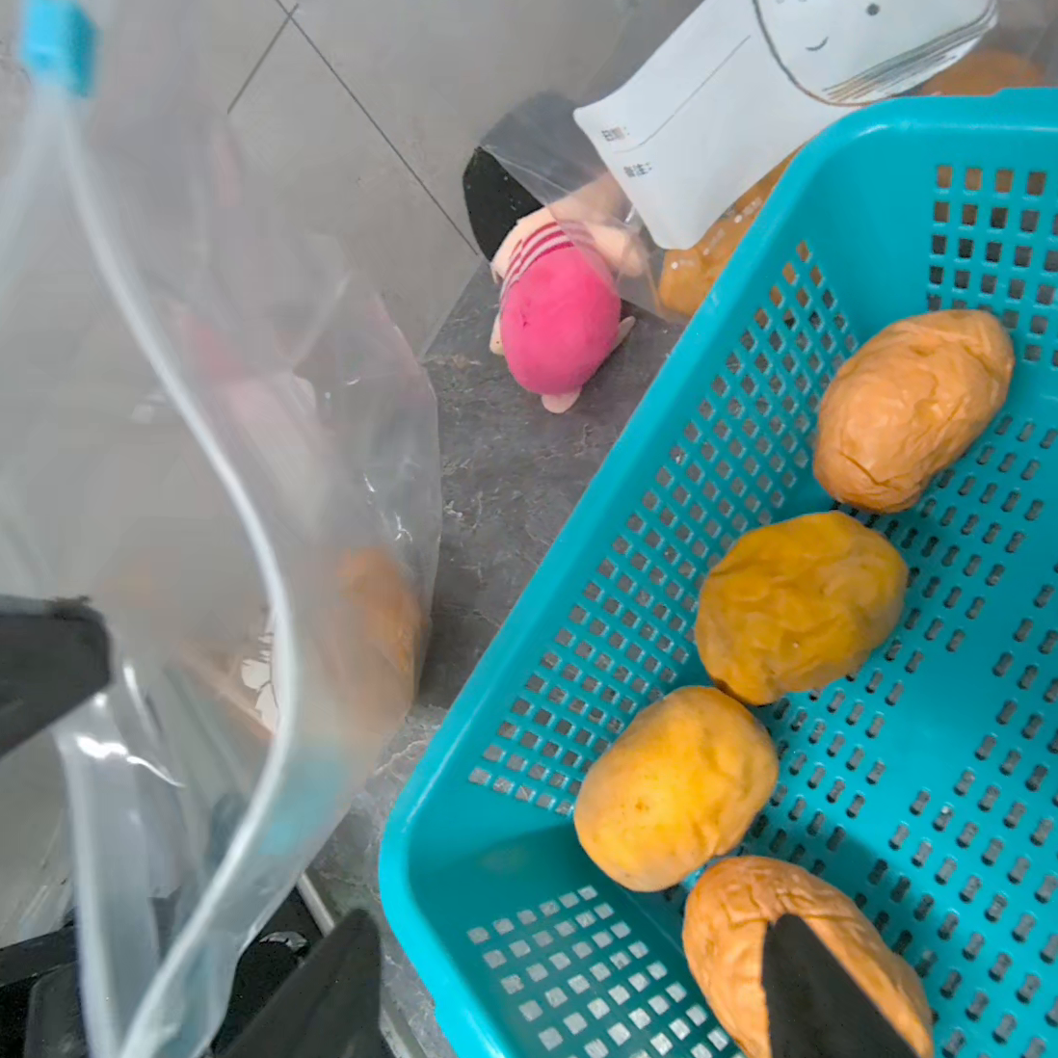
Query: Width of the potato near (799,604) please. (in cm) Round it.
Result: Just about 8 centimeters.
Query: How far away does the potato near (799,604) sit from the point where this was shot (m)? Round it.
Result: The potato near (799,604) sits about 0.25 meters away.
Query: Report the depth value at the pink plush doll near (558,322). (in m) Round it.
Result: Roughly 0.38 meters.
